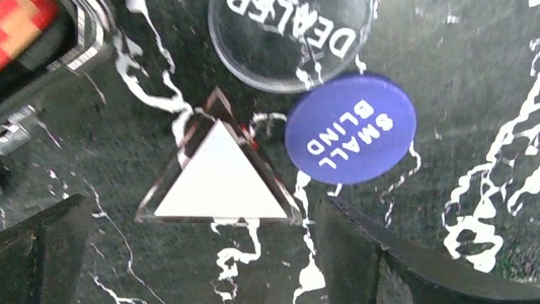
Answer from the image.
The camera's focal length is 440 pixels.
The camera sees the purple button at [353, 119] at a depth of 16 centimetres.
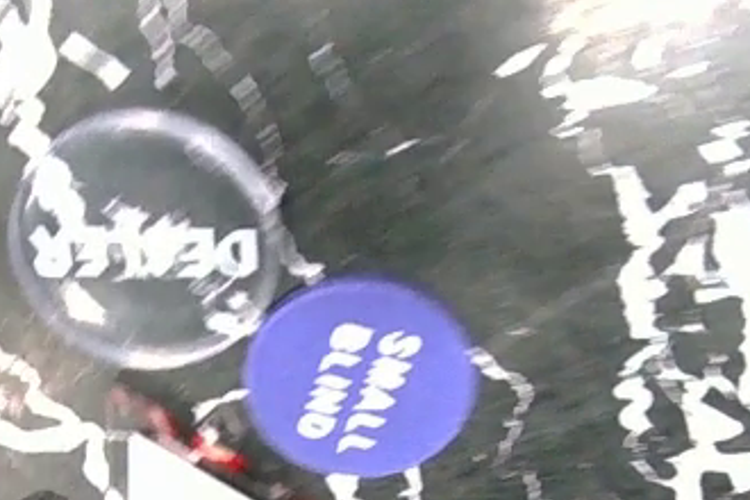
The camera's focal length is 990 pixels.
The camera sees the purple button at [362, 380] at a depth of 20 centimetres.
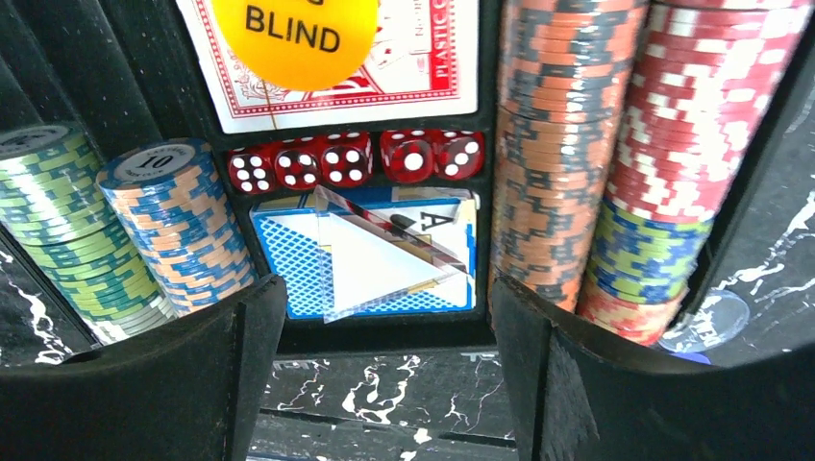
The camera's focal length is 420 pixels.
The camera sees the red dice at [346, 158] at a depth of 15 centimetres.
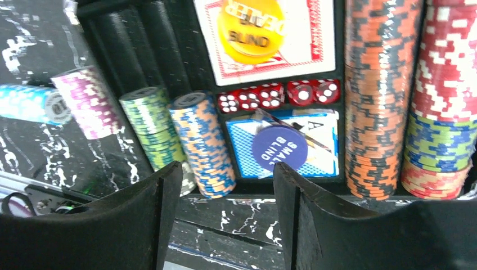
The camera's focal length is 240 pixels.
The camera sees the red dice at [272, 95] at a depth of 19 centimetres.
